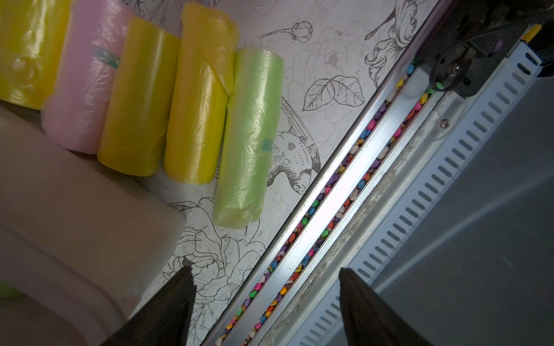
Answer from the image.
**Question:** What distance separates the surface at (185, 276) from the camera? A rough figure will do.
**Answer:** 0.08 meters

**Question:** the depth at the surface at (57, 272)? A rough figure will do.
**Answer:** 0.10 meters

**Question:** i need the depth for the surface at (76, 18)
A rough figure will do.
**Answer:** 0.16 meters

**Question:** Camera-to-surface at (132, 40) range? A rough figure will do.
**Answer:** 0.16 meters

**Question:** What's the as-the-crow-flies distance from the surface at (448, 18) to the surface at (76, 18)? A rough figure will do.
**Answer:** 0.34 meters

